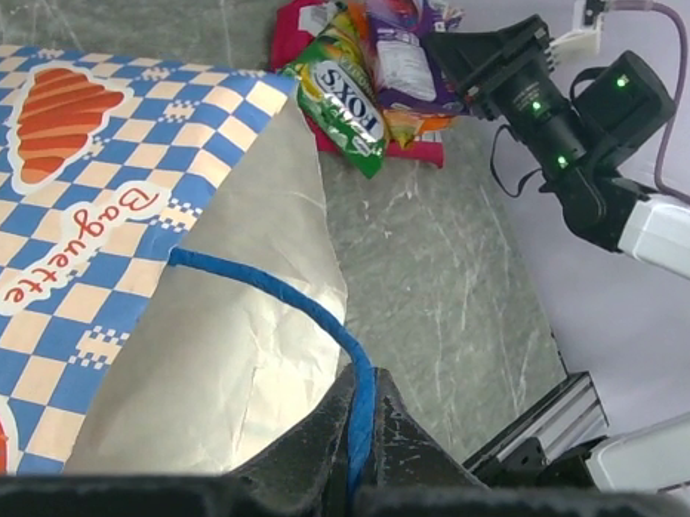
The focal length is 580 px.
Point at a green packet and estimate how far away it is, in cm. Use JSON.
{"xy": [333, 91], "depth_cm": 57.9}
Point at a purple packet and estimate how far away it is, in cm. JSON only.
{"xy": [410, 79], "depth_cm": 58.1}
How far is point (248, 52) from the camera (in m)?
0.592
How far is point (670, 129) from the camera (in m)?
0.725
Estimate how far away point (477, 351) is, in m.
0.737
